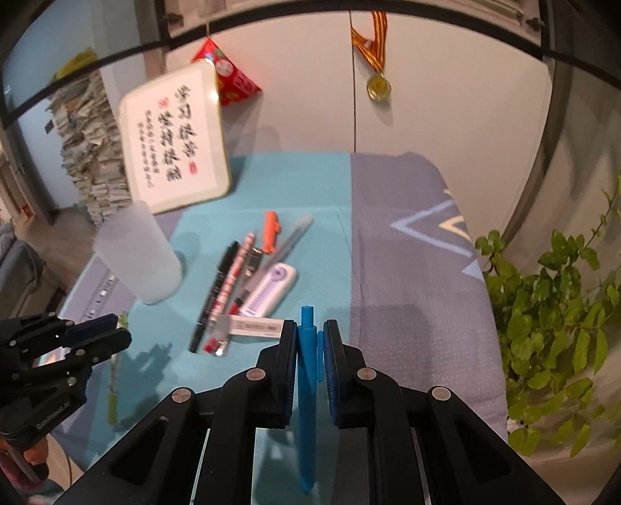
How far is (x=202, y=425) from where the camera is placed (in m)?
0.06

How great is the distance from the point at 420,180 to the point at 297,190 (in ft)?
0.65

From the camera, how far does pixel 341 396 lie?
6.9 cm

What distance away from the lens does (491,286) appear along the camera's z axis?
422 millimetres

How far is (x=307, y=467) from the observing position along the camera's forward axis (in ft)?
0.29

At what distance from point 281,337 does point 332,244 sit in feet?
0.60

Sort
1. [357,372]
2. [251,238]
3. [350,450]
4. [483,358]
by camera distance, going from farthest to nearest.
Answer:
1. [251,238]
2. [483,358]
3. [350,450]
4. [357,372]

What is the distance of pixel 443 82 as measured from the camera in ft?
1.32

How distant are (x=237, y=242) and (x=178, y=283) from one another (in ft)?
0.28

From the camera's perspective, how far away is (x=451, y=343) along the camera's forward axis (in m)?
0.18

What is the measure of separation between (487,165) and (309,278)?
2.031 ft

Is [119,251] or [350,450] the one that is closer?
[350,450]

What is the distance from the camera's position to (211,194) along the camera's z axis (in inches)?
14.07

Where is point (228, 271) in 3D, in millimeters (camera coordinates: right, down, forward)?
(-89, 20, 254)

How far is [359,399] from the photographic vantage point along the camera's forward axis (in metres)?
0.07

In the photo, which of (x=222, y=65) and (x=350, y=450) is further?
(x=222, y=65)

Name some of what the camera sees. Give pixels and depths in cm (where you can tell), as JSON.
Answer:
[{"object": "blue pen", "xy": [305, 394], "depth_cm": 10.1}, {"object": "leafy plant", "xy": [557, 330]}]

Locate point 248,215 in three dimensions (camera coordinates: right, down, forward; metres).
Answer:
(-0.085, -0.051, 0.325)
